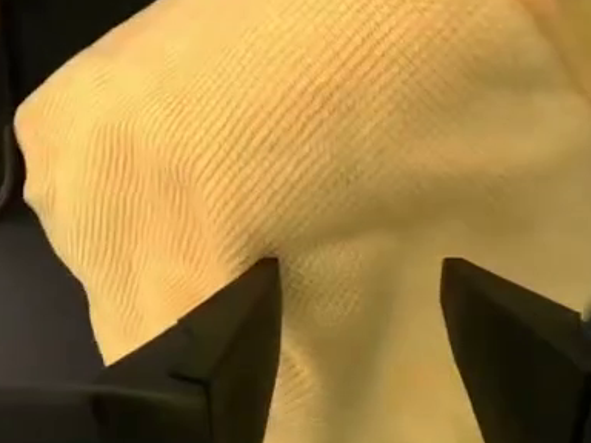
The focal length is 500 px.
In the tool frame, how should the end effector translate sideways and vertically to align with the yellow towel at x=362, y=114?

Left: 0.1 centimetres, up: 3.8 centimetres

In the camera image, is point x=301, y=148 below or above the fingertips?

Above

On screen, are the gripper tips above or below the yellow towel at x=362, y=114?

Below

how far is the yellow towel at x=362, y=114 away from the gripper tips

Roughly 3.8 centimetres

